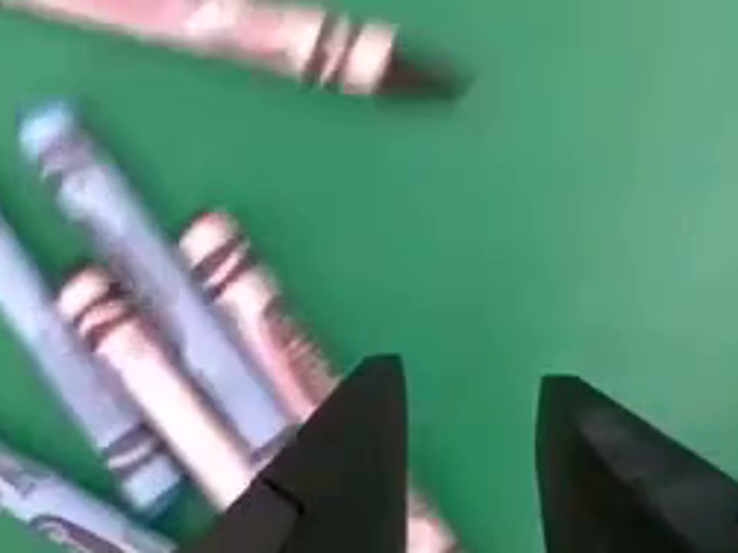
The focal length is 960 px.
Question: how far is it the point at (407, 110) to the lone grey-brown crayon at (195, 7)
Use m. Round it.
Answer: 0.04 m

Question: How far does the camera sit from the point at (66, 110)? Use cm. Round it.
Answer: 16 cm

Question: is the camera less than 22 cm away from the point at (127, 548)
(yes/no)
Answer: Yes

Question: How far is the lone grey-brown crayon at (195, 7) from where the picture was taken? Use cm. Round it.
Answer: 16 cm

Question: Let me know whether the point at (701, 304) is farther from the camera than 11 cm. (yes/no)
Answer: Yes

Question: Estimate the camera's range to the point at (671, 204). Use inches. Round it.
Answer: 6 in

